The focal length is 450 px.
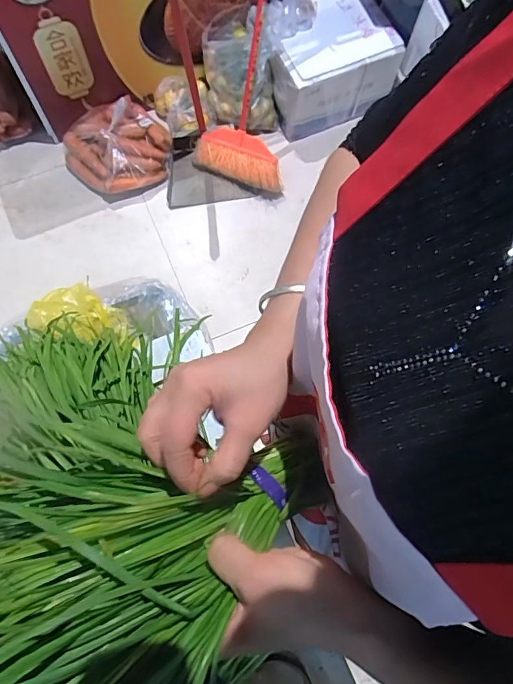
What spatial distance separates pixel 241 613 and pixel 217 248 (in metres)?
1.423

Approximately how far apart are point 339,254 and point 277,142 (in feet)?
5.317

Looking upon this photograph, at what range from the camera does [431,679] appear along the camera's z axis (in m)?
0.243

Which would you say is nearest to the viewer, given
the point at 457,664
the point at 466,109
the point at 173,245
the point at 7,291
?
the point at 466,109

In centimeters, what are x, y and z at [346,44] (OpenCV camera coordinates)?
(28.9, -95.4, 149.4)

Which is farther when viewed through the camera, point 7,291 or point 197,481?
point 7,291

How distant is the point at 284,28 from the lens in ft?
4.950

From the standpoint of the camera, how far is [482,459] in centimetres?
17.9

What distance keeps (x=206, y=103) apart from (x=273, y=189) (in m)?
0.439

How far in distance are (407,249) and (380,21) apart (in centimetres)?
163.9

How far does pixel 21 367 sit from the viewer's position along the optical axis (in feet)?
1.763

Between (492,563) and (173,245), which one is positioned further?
(173,245)

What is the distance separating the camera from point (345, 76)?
1.507 meters

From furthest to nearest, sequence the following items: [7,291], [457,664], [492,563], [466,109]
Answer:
[7,291] → [457,664] → [466,109] → [492,563]

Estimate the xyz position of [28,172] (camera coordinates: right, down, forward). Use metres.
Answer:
(-0.832, -0.615, 1.654)

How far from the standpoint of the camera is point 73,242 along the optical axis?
1.548 m

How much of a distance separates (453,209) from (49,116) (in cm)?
180.7

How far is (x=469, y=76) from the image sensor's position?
0.194m

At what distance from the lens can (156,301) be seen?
1.189 m

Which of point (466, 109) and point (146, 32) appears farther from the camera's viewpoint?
point (146, 32)

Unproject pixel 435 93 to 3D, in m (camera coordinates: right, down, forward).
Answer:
(0.080, -0.110, 0.206)

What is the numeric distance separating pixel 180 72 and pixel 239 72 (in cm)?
28.3

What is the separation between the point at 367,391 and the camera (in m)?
0.217
